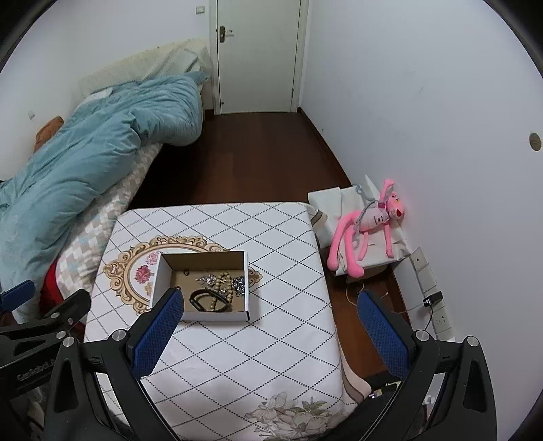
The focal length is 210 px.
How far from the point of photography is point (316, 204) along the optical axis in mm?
925

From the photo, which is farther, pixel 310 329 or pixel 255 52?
pixel 255 52

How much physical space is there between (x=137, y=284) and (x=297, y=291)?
1.182 feet

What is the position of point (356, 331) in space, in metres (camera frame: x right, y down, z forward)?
(0.369, 0.431, 0.767)

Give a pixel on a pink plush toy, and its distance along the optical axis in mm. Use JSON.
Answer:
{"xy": [366, 223], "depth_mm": 804}

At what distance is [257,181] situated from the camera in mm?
1306

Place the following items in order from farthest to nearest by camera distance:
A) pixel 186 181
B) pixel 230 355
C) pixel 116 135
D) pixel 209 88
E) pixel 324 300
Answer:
pixel 209 88 → pixel 186 181 → pixel 116 135 → pixel 324 300 → pixel 230 355

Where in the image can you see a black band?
(203, 300)

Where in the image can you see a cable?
(430, 302)

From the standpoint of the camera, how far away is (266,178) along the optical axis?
4.350 feet

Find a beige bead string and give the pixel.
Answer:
(222, 288)

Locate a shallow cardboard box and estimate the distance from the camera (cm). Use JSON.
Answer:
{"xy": [159, 274], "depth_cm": 36.2}

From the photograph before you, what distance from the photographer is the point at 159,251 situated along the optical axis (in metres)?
0.459

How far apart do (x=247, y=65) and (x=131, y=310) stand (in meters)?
2.191

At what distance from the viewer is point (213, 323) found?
37.0 cm

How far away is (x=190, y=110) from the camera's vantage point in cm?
110.7

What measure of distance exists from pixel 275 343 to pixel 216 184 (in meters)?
1.102

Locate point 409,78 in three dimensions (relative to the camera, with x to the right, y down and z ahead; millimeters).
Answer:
(545, -594, 518)

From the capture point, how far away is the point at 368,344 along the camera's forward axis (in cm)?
72.6

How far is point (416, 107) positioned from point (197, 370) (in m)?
1.022

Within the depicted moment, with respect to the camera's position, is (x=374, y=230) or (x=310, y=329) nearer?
(x=310, y=329)

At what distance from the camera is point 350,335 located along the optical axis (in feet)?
2.486
